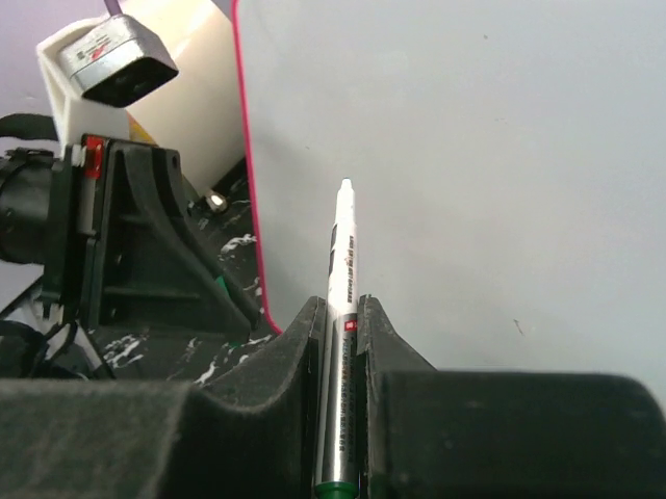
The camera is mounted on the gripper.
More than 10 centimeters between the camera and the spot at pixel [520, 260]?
yep
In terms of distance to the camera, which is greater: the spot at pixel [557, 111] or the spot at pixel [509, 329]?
the spot at pixel [509, 329]
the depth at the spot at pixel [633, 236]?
about 22.4 centimeters
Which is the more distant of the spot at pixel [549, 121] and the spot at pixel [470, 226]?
the spot at pixel [470, 226]
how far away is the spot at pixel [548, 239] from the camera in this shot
about 25.2 centimeters
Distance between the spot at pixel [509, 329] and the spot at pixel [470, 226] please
about 7.1 centimeters
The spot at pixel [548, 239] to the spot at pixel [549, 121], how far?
about 6.6 centimeters
